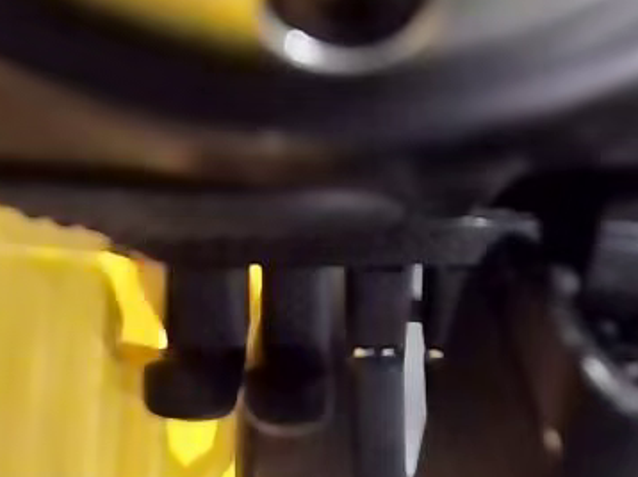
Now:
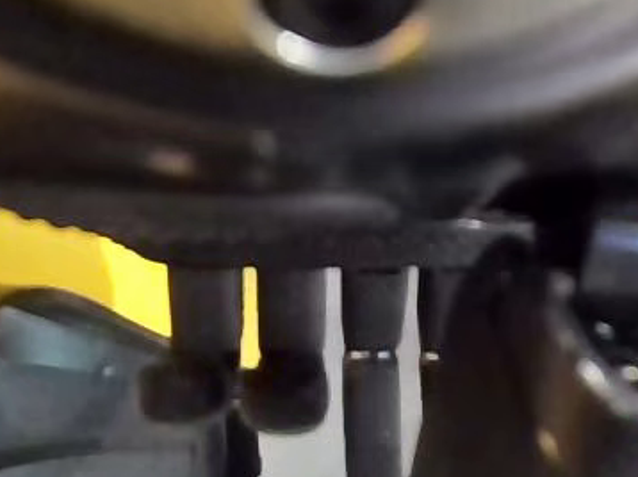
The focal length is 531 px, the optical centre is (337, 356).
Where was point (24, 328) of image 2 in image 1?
hidden
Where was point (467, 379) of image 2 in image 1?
on the gripper
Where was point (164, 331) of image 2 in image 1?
hidden
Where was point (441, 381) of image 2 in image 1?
on the gripper
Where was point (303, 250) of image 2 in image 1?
on the gripper
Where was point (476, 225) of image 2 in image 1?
on the gripper
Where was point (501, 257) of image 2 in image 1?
on the gripper
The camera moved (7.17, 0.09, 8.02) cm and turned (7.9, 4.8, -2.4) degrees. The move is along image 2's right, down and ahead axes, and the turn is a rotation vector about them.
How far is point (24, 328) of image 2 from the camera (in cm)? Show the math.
Same point in image 1: hidden, so can't triangulate
Estimated depth ≈ 15.6 cm
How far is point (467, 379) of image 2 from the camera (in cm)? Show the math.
Same point in image 1: it moves with the camera, so can't triangulate
Estimated depth ≈ 6.3 cm
